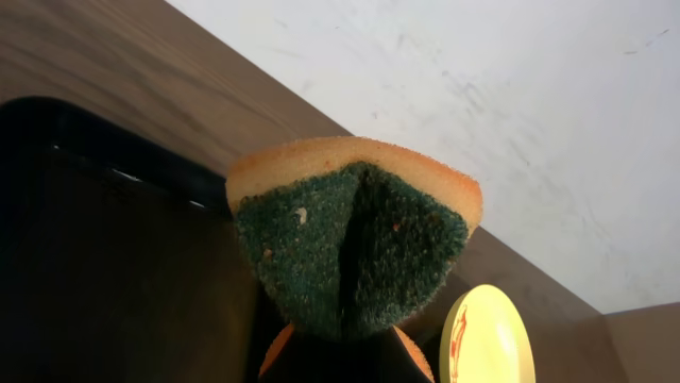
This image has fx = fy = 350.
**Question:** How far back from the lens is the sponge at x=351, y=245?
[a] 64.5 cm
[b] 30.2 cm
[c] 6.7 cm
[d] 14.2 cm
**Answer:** c

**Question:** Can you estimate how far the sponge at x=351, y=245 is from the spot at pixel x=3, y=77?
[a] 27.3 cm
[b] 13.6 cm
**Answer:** a

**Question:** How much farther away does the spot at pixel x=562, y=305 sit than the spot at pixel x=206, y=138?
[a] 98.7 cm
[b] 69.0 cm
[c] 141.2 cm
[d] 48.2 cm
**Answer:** d

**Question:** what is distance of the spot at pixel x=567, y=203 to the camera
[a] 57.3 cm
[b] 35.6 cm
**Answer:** a

